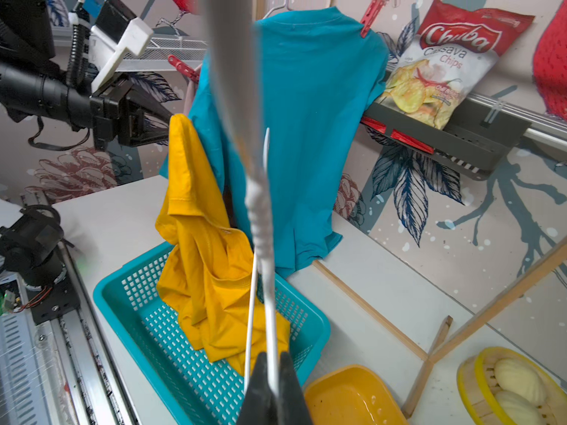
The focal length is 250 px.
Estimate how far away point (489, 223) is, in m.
0.614
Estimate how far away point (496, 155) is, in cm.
42.5
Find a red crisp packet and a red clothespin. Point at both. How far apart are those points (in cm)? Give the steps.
Red crisp packet: pixel (459, 42), depth ≈ 48.3 cm
Red clothespin: pixel (365, 19), depth ≈ 45.2 cm
Offset across the image ≈ 19.6 cm
Depth offset = 48.3 - 45.2 = 3.1 cm
Straight-line distance = √(offset across the image² + depth offset²) = √(19.6² + 3.1²) = 19.8 cm
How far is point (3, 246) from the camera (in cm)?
42.3
